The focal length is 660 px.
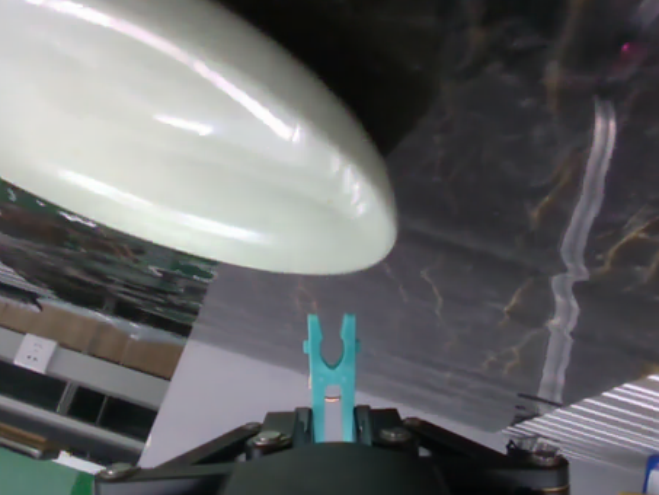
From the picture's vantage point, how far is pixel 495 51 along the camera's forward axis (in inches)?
6.37

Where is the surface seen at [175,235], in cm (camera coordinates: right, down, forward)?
(-7.4, -0.6, 31.6)

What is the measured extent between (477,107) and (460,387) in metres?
0.486

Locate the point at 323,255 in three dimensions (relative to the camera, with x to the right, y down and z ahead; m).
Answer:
(-0.002, 0.003, 0.280)

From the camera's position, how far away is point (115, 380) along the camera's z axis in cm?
203.7

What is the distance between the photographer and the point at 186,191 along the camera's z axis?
11.94 inches

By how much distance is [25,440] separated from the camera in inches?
71.90

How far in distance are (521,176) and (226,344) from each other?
70.8 centimetres

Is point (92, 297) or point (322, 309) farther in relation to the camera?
point (92, 297)

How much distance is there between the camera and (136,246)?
0.488 metres

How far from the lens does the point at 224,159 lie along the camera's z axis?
0.882 feet

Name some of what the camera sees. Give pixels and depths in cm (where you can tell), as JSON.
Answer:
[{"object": "pale green plate", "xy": [152, 123], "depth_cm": 25.9}, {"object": "teal clamp", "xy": [328, 370]}]

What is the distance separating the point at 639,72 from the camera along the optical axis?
0.153 m

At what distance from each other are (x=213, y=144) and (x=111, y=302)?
0.603 meters

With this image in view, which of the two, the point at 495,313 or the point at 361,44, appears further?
the point at 495,313

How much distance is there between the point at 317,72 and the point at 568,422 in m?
0.537

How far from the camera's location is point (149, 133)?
0.880 feet

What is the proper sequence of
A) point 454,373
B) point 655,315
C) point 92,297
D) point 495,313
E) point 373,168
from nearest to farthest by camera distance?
point 373,168 → point 655,315 → point 495,313 → point 454,373 → point 92,297
